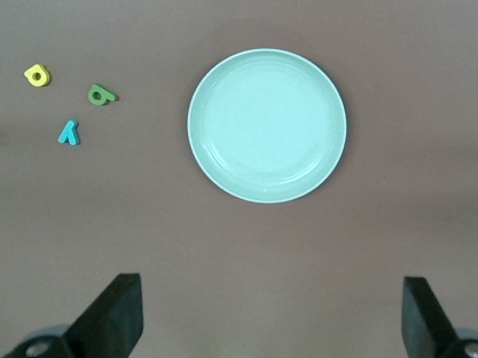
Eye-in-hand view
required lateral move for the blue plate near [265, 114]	Left
